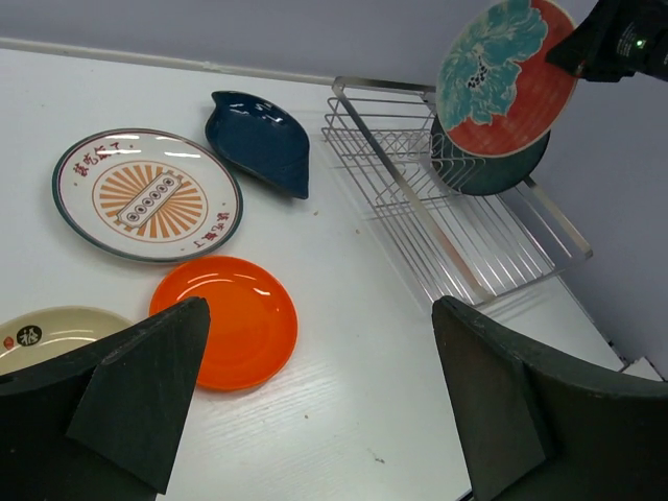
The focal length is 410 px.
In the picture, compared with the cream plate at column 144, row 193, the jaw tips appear lower.
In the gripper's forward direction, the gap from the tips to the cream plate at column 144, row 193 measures 27.3 cm.
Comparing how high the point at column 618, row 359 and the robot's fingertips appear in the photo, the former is lower.
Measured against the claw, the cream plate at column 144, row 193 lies left.
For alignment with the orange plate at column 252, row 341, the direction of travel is left.
